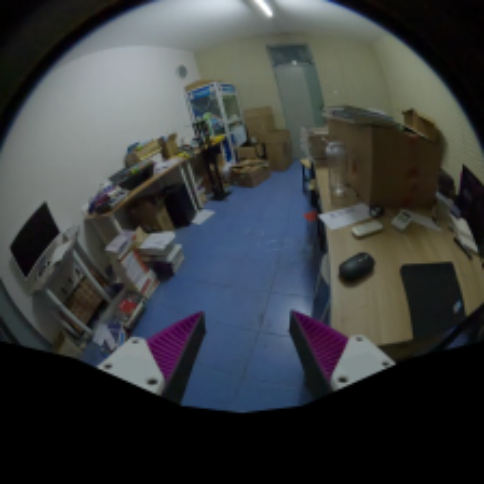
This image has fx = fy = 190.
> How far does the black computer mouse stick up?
As it sits, the black computer mouse is 3.2 cm tall.
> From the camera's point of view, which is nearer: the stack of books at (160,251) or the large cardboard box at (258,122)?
For the stack of books at (160,251) versus the large cardboard box at (258,122), closer to the camera is the stack of books.
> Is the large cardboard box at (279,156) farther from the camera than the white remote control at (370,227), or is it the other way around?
Comparing the white remote control at (370,227) and the large cardboard box at (279,156), the more distant object is the large cardboard box.
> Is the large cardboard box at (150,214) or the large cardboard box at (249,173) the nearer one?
Of the large cardboard box at (150,214) and the large cardboard box at (249,173), nearest the camera position is the large cardboard box at (150,214).
